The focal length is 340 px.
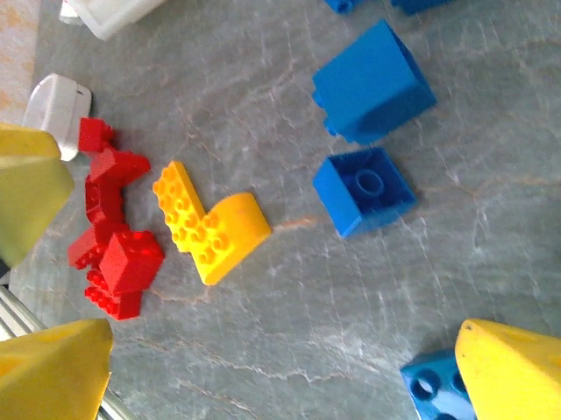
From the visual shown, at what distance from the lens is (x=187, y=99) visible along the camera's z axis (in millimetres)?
273

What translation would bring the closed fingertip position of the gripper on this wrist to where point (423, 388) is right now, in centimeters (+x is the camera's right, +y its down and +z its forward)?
(5.4, 3.5, 3.8)

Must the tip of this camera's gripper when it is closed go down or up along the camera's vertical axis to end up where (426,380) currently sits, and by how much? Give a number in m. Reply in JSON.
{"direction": "down", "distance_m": 0.031}

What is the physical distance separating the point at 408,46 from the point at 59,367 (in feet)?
0.589

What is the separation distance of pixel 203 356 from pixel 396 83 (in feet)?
0.700

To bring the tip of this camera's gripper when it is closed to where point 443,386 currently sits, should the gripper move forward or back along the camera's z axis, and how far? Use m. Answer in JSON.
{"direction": "forward", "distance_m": 0.032}

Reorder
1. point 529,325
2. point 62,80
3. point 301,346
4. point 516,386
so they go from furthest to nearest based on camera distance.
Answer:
point 62,80 > point 301,346 > point 529,325 > point 516,386

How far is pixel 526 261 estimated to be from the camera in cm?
12.9

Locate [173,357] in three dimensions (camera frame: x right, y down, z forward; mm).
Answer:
(-86, 117, 264)

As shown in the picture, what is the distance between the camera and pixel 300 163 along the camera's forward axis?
0.653 ft

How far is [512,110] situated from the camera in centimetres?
13.5

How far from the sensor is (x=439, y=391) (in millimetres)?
126

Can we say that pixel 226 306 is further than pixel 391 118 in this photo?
Yes

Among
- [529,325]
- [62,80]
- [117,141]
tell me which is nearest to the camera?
[529,325]

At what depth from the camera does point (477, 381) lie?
0.279 ft

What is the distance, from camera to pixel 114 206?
317 mm

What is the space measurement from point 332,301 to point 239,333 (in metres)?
0.075

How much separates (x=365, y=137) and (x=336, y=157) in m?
0.026

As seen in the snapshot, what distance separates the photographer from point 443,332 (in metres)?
0.145

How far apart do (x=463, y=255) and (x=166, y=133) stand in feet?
0.792

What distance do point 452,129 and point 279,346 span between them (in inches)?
5.83

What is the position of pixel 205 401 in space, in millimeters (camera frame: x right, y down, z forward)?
(-55, 136, 237)

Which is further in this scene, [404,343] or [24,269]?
[24,269]

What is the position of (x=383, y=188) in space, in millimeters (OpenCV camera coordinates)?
(43, -8, 148)

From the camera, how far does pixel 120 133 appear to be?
341 millimetres

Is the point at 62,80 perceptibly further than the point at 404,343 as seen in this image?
Yes

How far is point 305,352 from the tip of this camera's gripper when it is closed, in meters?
0.106
